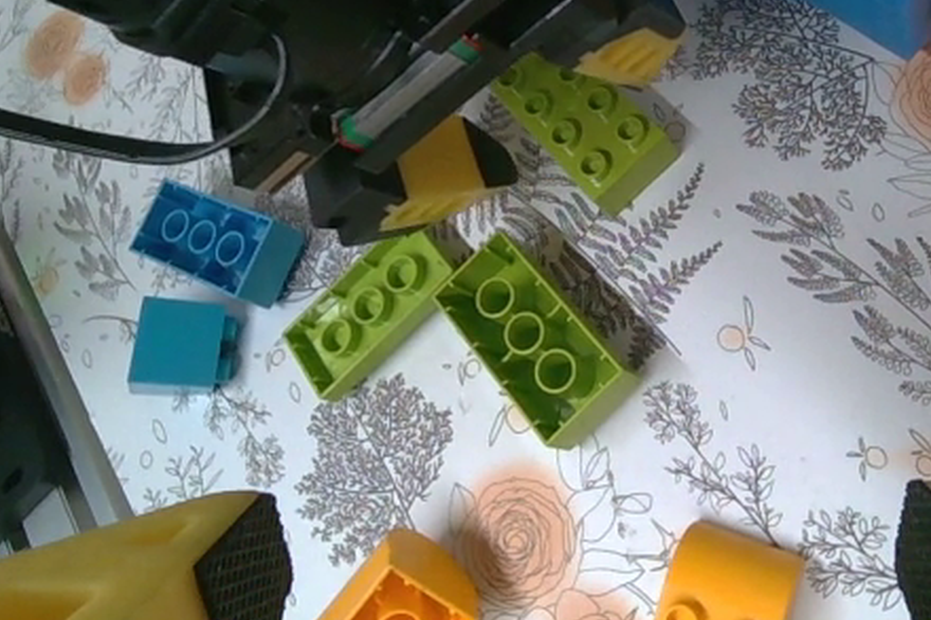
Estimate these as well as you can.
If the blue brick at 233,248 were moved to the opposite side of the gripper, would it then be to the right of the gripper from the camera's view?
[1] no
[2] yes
2
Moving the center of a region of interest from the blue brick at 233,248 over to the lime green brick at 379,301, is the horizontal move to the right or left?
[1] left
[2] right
2
